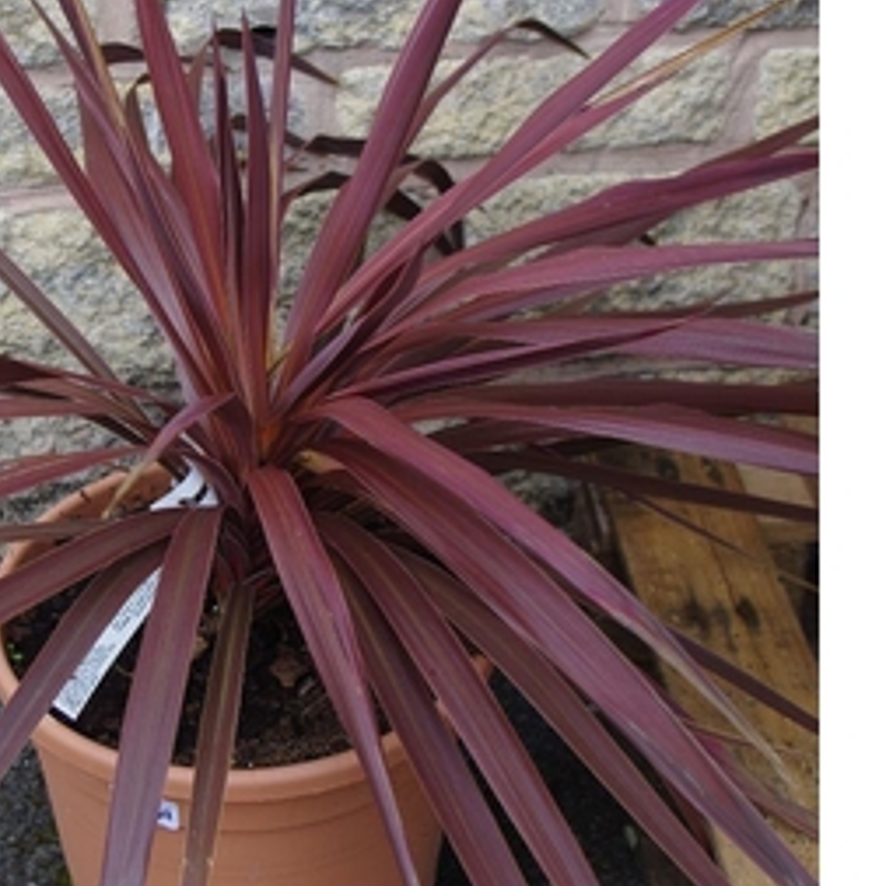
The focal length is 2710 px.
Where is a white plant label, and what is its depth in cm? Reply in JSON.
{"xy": [131, 611], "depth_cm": 153.7}
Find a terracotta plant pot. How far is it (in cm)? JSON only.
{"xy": [264, 859], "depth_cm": 158.4}
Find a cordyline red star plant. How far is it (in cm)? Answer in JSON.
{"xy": [323, 460], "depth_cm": 152.7}
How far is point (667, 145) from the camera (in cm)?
186.9
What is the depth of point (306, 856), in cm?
158.6
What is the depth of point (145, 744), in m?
1.34
